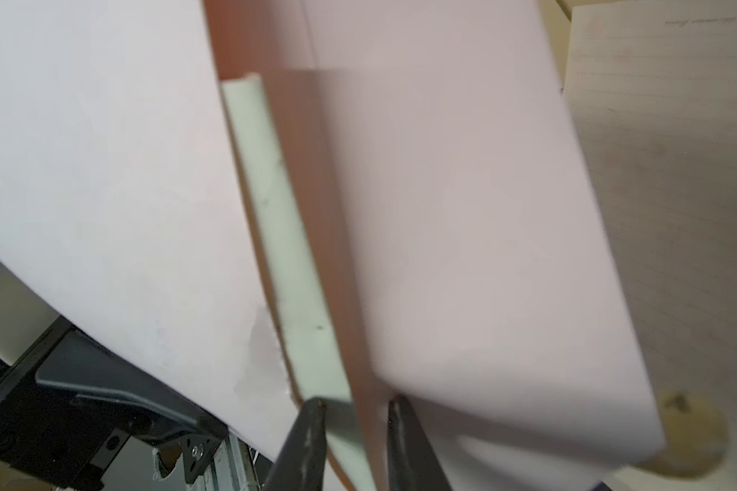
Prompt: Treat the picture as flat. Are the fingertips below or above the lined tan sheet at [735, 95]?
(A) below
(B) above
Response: A

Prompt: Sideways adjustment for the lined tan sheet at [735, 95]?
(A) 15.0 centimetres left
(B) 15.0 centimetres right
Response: B

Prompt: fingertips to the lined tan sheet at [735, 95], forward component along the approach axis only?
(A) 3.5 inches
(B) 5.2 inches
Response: A

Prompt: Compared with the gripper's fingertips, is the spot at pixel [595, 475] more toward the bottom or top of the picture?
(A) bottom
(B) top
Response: A

